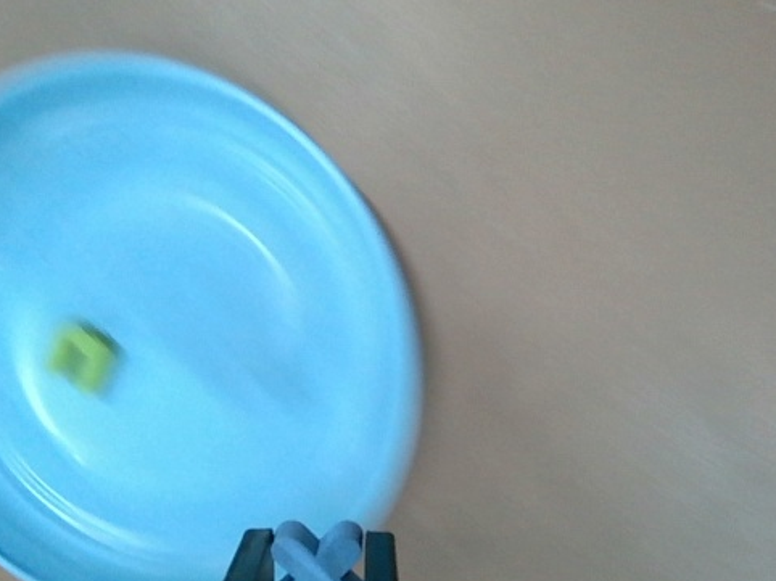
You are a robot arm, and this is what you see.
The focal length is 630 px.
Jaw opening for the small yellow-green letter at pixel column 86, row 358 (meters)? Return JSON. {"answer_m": 0.026}
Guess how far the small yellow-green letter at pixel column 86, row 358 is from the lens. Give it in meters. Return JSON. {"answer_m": 0.233}
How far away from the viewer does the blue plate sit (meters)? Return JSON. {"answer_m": 0.209}
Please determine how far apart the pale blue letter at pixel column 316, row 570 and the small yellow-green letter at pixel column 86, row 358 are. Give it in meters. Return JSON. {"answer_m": 0.136}
